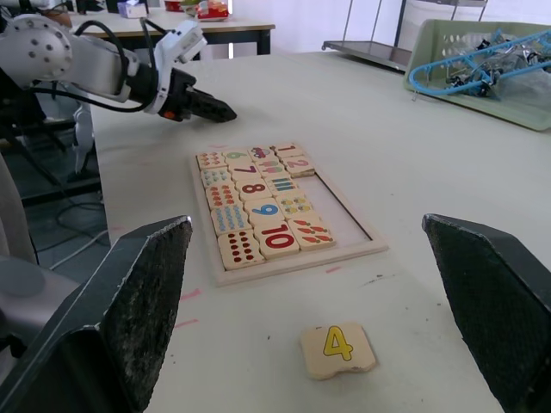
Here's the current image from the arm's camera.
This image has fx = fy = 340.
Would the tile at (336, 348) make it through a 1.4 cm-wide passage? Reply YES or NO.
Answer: NO.
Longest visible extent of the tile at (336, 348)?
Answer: About 3.6 cm.
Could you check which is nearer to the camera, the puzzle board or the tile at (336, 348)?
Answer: The tile.
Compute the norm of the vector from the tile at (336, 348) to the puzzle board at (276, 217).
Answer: About 12.2 cm.
